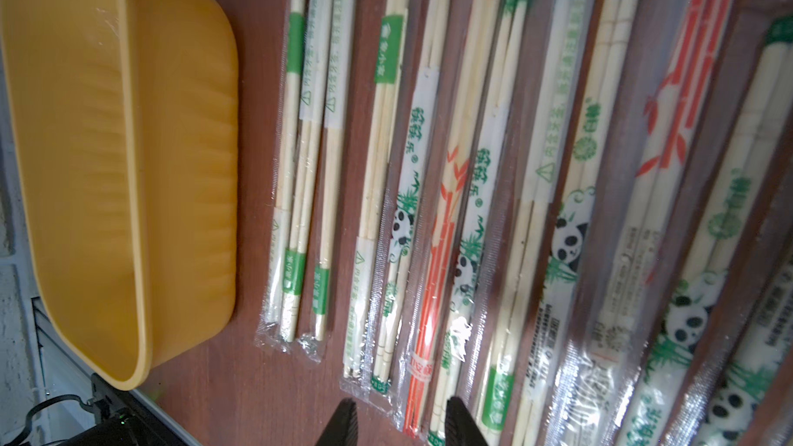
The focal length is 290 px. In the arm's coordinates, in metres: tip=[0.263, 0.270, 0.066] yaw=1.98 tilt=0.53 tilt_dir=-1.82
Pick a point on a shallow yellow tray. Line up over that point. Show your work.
Shallow yellow tray: pixel (120, 304)
Spot straight below the gripper: (454, 350)
Offset right in the image ~ -0.280 m
Offset up in the image ~ -0.014 m (measured in the arm's xy plane; from this camera angle, the point appears above the landing spot)
Image right, in the arm's axes = (cos(yaw), sin(yaw)) = (cos(1.98), sin(1.98)) = (-0.398, 0.917)
Image up, in the arm's axes = (-sin(yaw), cos(yaw)) = (-0.917, -0.398)
Move = offset right * image right + offset up * image up = -0.280 * (-0.398, 0.917) + (-0.014) * (-0.917, -0.398) = (0.124, -0.251) m
New position = tip + move = (0.263, 0.270) + (0.124, -0.251) = (0.387, 0.019) m
Distance to move = sqrt(0.124**2 + (-0.251)**2) = 0.280 m
Lined up to begin with (within 0.02 m)? 0.280 >= 0.02, so no
